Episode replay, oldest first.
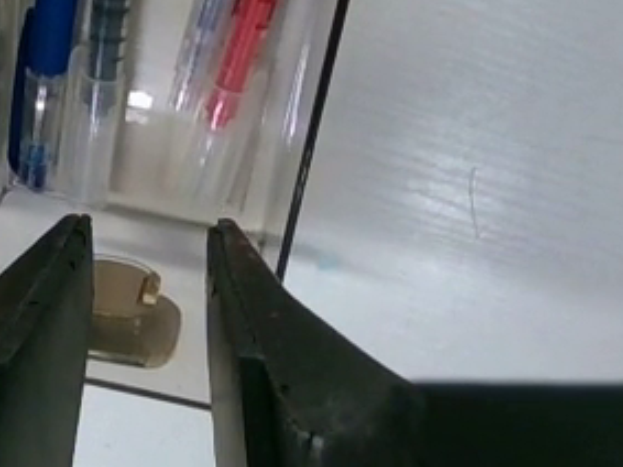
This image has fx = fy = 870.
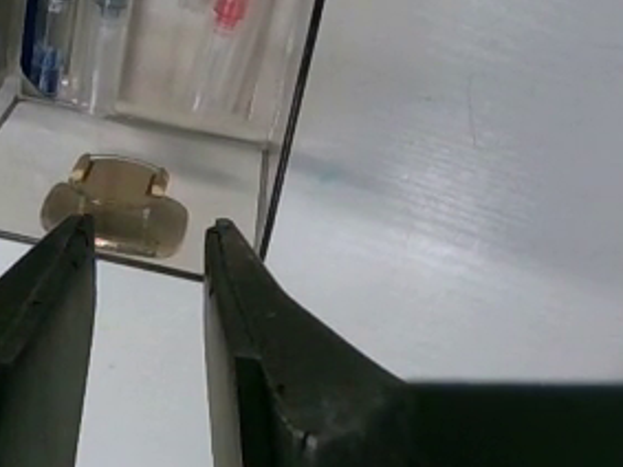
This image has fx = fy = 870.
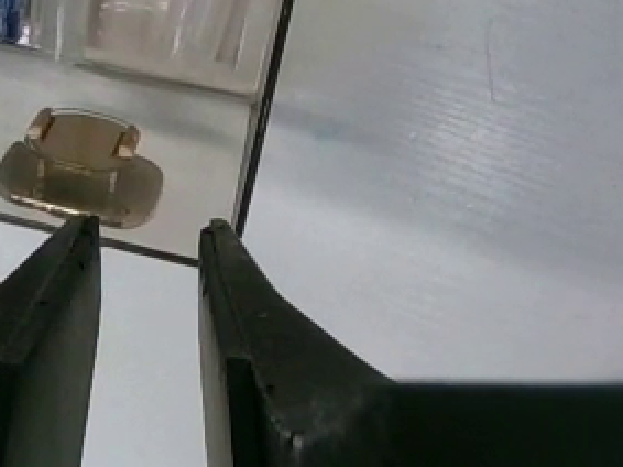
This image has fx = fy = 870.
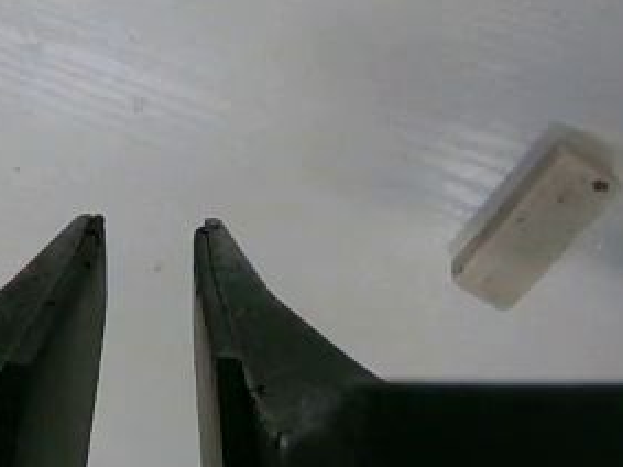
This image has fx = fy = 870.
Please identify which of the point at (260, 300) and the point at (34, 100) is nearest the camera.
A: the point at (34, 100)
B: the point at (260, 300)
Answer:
B
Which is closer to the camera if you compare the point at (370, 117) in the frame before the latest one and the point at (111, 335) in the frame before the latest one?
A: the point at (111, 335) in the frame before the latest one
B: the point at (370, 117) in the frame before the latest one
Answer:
B
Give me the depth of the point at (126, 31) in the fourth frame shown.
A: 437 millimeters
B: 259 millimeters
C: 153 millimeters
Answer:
B
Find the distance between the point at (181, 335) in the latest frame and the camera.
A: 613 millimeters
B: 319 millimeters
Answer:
B
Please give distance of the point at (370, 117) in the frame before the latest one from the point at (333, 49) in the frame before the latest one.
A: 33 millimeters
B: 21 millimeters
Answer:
B
